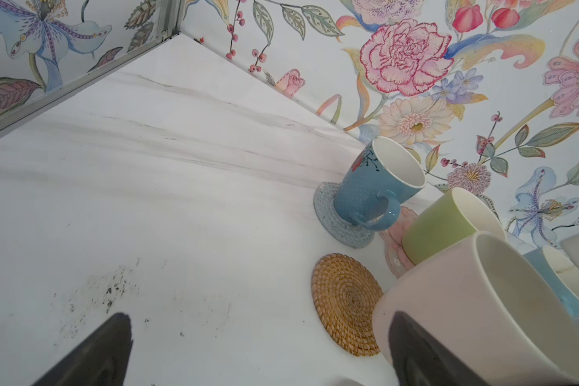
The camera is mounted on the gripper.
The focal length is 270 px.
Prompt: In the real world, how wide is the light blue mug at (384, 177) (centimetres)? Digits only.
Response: 7.5

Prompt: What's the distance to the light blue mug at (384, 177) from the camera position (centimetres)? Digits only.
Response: 31.6

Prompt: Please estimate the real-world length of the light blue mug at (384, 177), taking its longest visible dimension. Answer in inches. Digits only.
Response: 4.7

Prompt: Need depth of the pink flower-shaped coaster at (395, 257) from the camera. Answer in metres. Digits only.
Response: 0.395

